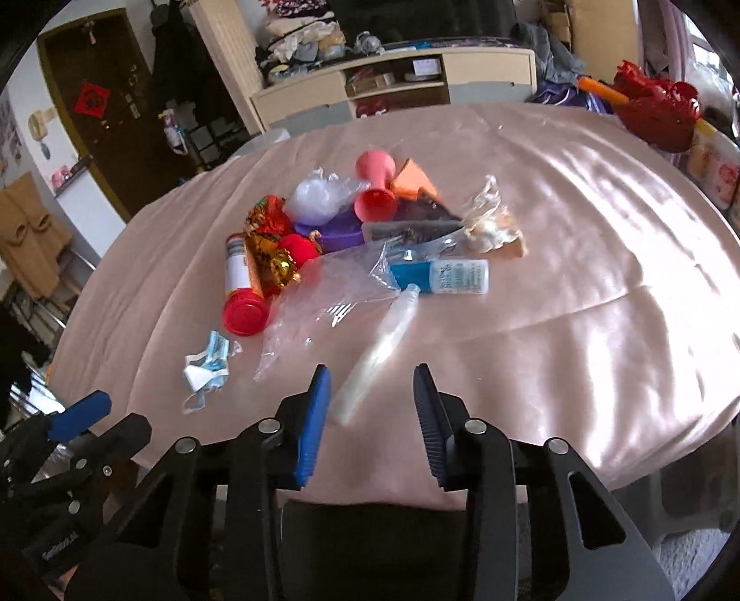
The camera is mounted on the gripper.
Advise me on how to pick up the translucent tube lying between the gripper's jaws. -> Line the jaws up on either side of its middle and close them gently so the tube isn't crushed.
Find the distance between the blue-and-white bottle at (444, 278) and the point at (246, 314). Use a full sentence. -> The Euclidean distance from the blue-and-white bottle at (444, 278) to the point at (246, 314) measures 12.0 cm.
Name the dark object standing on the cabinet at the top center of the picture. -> It is a dark screen that looks like a television.
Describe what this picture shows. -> A black gripper with blue parts reaches over a table with a shiny pink cloth, where a small pile of bottles, plastic wrap and colorful odds and ends sits in a cluttered room.
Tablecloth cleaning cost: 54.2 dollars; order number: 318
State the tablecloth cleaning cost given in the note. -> 54.2 dollars
